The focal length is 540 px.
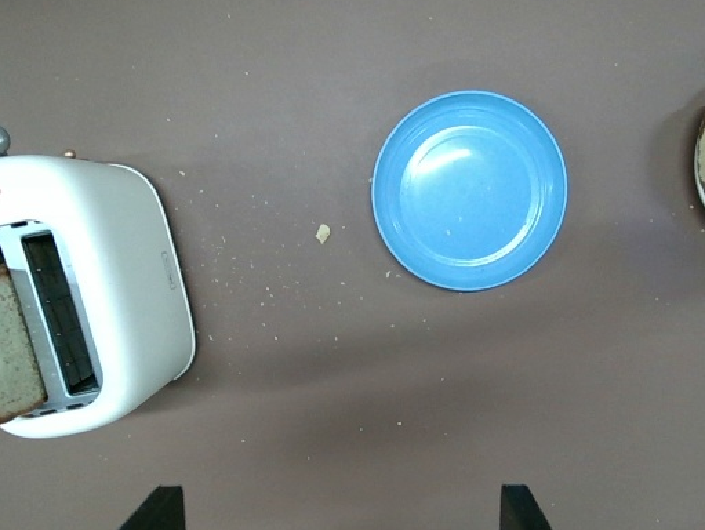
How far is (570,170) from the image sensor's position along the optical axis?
557 mm

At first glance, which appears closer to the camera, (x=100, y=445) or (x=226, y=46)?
(x=226, y=46)

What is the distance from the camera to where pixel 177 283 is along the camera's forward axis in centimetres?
55.1

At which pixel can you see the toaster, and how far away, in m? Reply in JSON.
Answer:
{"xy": [105, 287], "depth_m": 0.422}

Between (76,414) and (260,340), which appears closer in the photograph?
(76,414)

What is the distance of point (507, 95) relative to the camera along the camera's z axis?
552 mm

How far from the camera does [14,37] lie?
0.561 m

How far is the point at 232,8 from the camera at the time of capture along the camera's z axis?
1.811ft

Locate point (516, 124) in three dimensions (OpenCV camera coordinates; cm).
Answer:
(16.6, -14.1, 53.9)

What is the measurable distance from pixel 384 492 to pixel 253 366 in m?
0.207

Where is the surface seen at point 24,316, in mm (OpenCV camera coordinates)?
(-256, 41, 426)

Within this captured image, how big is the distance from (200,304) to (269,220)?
4.63 inches

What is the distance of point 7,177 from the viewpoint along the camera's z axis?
41.1cm

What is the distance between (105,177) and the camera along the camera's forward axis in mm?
469

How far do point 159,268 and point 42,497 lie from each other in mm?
323

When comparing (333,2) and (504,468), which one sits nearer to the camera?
(333,2)

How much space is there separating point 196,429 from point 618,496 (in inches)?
19.20

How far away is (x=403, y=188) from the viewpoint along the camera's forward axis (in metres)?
0.553
